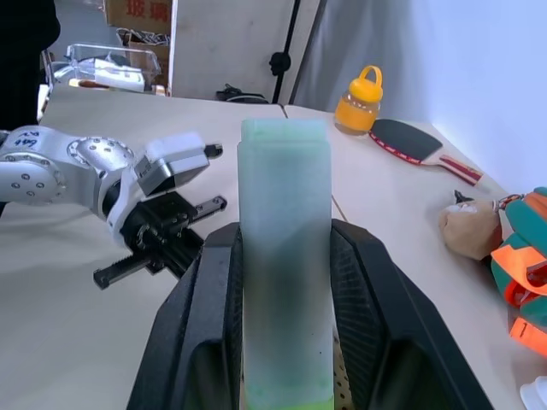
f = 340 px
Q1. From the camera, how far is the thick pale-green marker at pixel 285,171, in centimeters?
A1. About 9.0 cm.

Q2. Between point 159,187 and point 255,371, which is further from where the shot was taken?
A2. Point 159,187.

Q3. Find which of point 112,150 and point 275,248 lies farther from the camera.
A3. Point 112,150.

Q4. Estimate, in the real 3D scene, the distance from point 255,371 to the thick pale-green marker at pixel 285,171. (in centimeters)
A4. About 5.9 cm.

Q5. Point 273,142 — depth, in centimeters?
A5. About 8.9 cm.

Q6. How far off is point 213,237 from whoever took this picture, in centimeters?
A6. About 8.8 cm.

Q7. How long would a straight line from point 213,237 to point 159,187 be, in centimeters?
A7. About 16.7 cm.

